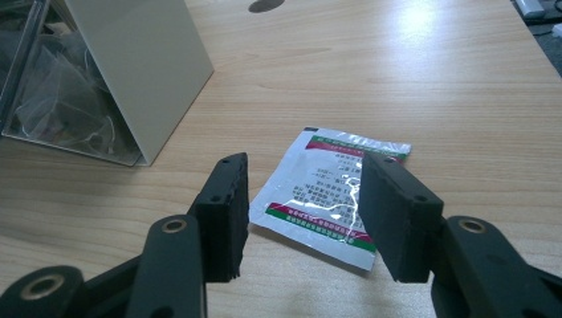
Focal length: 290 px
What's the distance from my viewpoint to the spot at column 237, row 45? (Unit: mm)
318

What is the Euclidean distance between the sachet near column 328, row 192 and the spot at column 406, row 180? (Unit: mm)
80

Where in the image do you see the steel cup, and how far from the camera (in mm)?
Not in frame

